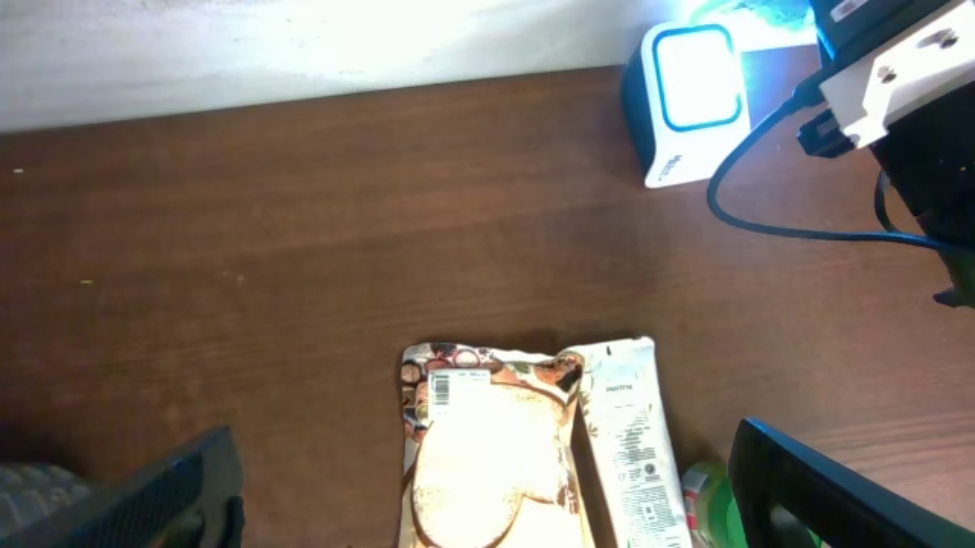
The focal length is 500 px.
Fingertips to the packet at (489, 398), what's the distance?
From the end effector fingertips to the packet at (489, 398) it is 30.4 centimetres.
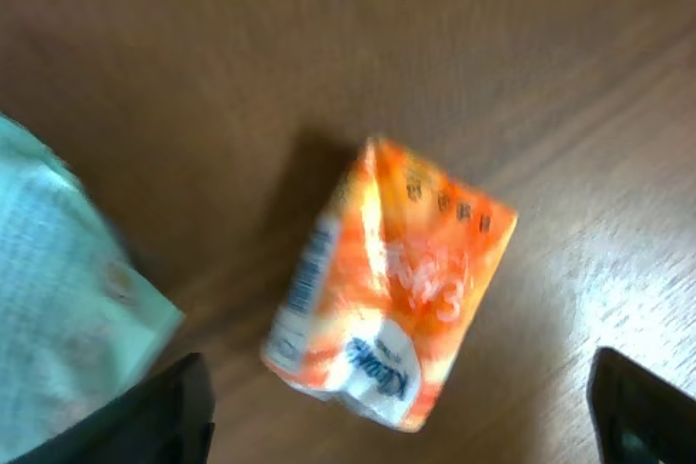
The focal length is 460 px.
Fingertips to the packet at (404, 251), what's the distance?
From the end effector fingertips to the packet at (404, 251) it is 4.6 centimetres.
